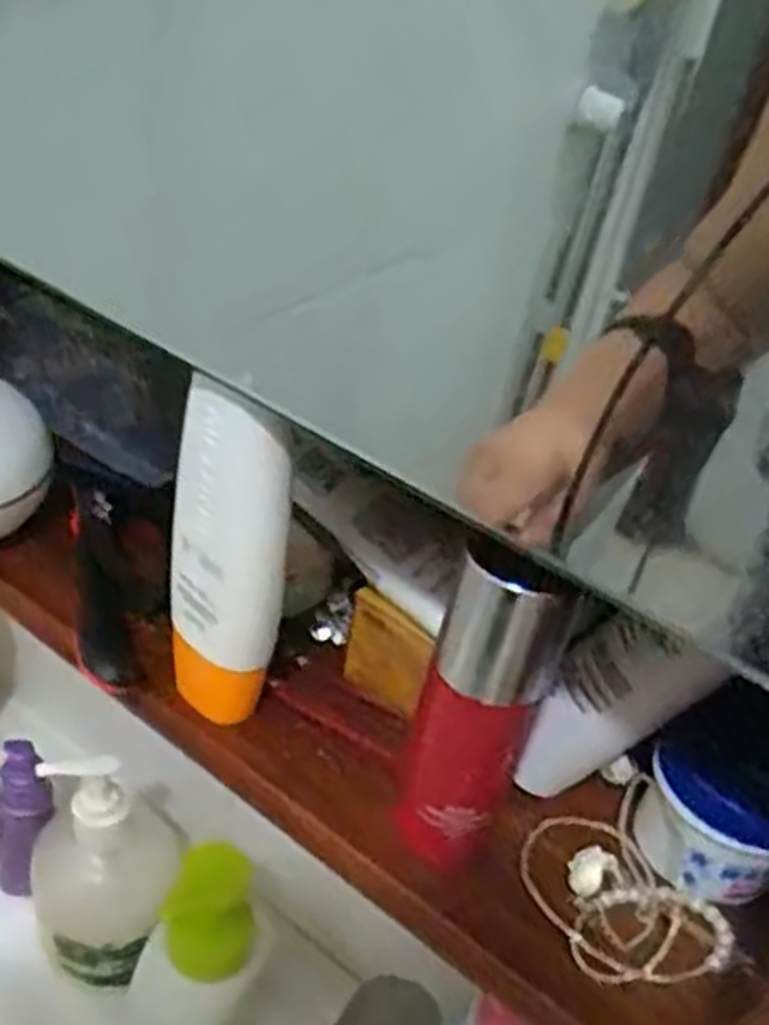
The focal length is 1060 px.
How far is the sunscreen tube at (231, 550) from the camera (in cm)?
33.0
